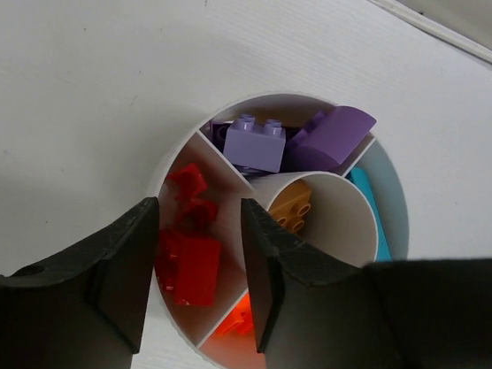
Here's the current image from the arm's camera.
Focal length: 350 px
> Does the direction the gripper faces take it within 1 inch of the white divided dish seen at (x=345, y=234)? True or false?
false
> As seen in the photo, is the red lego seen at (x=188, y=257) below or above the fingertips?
below
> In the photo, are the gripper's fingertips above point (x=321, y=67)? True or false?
false
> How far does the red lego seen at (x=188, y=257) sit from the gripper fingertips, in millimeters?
roughly 32 millimeters
